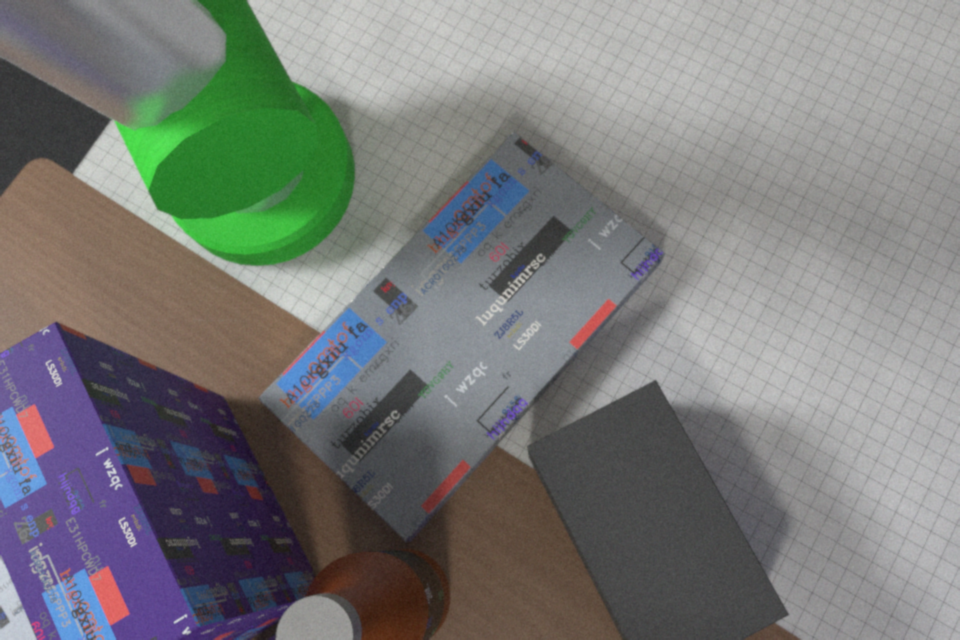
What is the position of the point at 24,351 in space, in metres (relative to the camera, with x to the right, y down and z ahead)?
(-0.202, 0.014, 0.390)

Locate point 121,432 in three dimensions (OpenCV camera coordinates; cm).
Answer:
(-16.0, 5.0, 39.3)

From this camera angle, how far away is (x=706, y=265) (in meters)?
0.603

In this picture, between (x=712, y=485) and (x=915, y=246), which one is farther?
(x=915, y=246)

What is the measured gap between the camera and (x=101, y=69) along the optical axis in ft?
1.319

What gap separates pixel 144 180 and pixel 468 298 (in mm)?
213

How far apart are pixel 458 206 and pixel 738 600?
0.302 m

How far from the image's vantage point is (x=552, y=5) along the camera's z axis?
65.9 centimetres

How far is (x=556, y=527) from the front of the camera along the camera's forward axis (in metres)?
0.567

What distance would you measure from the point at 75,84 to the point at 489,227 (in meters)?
0.273

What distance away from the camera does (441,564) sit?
56.7 centimetres

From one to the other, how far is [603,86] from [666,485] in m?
0.301

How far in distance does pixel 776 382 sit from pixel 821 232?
11.1 centimetres

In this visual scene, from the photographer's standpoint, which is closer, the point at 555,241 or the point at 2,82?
the point at 555,241

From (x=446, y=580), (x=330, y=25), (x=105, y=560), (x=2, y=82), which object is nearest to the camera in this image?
(x=105, y=560)

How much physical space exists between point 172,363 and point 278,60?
0.229 m

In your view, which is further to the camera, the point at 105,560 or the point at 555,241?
the point at 555,241

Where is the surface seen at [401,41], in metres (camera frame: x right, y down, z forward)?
(-0.059, -0.209, 0.660)

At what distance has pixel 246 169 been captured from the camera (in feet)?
1.663

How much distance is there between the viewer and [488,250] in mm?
590

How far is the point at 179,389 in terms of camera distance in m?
0.513

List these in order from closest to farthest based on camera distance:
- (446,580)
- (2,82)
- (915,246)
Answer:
1. (446,580)
2. (915,246)
3. (2,82)

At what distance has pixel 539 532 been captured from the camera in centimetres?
56.7
